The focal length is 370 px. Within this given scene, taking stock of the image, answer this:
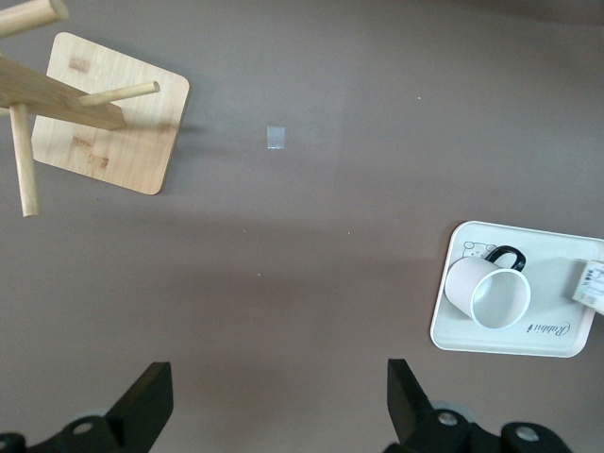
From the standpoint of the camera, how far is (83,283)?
49.8 centimetres

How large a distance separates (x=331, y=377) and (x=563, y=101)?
56.9 centimetres

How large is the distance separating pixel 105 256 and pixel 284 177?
268 mm

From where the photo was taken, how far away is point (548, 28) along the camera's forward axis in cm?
53.9

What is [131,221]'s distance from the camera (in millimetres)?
494

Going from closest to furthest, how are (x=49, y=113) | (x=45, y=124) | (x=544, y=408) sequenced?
(x=49, y=113)
(x=45, y=124)
(x=544, y=408)

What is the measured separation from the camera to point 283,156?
512 mm

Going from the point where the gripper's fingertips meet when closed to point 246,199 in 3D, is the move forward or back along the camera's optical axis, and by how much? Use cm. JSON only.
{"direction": "forward", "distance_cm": 35.0}

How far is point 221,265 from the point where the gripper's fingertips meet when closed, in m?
0.377

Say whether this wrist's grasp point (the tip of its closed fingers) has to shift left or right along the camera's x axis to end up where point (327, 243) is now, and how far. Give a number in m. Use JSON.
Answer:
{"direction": "right", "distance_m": 0.044}

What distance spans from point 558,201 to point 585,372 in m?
0.338

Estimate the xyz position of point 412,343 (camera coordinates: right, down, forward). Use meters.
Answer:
(0.178, 0.186, 0.601)

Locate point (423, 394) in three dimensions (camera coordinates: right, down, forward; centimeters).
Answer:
(3.9, 5.5, 12.1)

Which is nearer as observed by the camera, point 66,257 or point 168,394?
point 168,394

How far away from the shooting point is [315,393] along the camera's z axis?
1.930 feet

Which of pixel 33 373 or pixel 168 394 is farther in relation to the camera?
pixel 33 373

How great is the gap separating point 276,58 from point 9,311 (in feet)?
1.624

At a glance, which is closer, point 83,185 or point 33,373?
point 83,185

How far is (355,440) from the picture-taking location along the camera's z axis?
2.028ft

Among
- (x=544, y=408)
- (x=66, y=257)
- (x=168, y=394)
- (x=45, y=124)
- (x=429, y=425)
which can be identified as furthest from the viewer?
(x=544, y=408)

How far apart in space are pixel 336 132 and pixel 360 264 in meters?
0.200

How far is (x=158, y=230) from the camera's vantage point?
19.77 inches

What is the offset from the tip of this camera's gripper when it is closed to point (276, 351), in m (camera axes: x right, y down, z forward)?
(-0.034, 0.124, 0.399)

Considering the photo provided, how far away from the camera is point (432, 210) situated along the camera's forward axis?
56.5 centimetres

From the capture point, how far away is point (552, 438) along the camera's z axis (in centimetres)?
9.4

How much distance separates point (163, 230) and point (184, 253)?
4.2 centimetres

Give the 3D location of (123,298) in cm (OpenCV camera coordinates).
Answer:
(-25.6, 9.6, 51.1)
